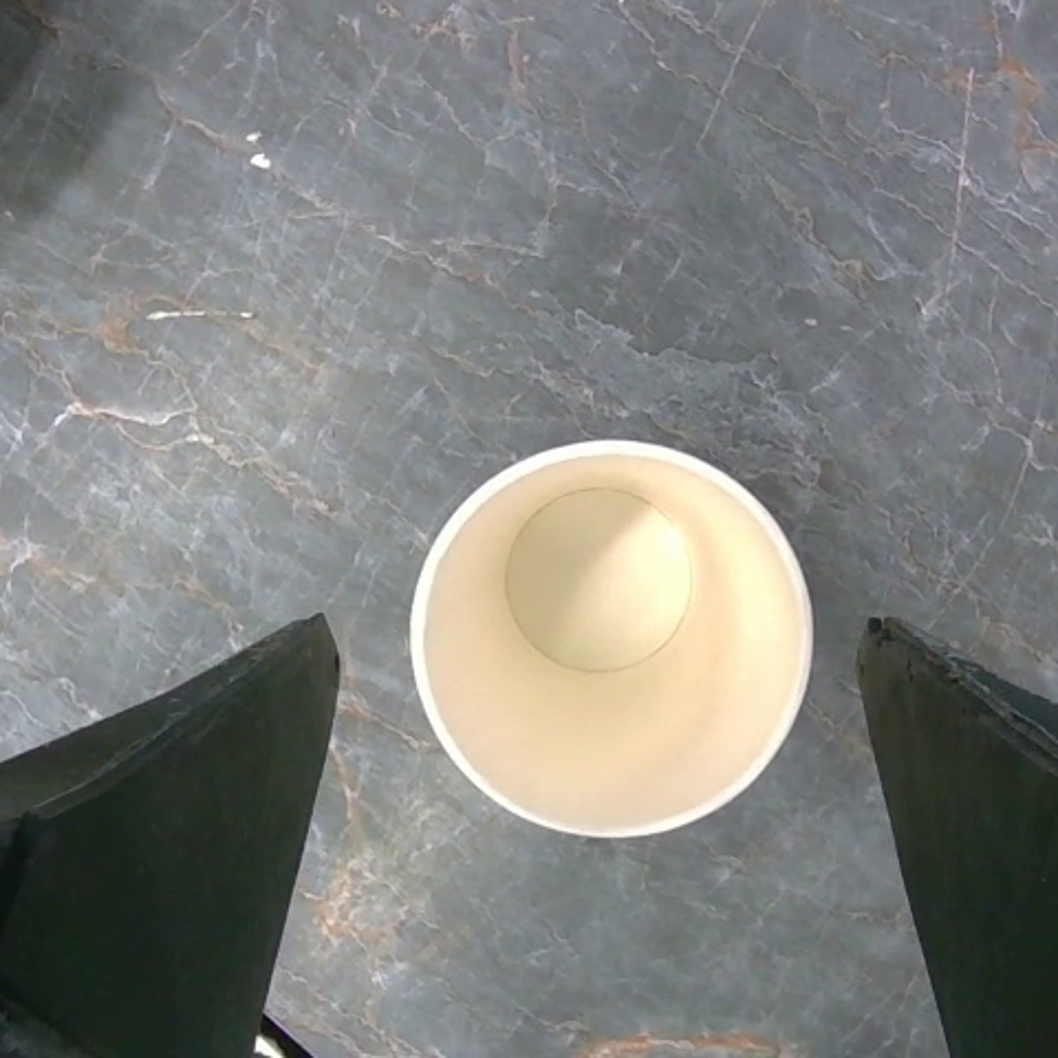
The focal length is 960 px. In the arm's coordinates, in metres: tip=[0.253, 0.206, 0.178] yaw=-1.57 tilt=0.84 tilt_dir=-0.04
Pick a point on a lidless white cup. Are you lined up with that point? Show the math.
Lidless white cup: at (613, 605)
Spot straight below the gripper: (577, 558)
Offset right in the picture ≈ 0.012 m
Offset up in the picture ≈ -0.016 m
Picture right, in the arm's axes = (cos(yaw), sin(yaw)) = (cos(-1.57), sin(-1.57)) = (0.001, -1.000)
Picture up, in the arm's axes = (-sin(yaw), cos(yaw)) = (1.000, 0.001)
Move = offset right * picture right + offset up * picture up = 0.012 * (0.001, -1.000) + (-0.016) * (1.000, 0.001) = (-0.016, -0.012) m
Goal = tip + move = (0.253, 0.206) + (-0.016, -0.012) = (0.237, 0.194) m
Distance to move = sqrt((-0.016)^2 + (-0.012)^2) = 0.02000 m
Lined up (within 0.02 m)? 0.02000 >= 0.02, so no
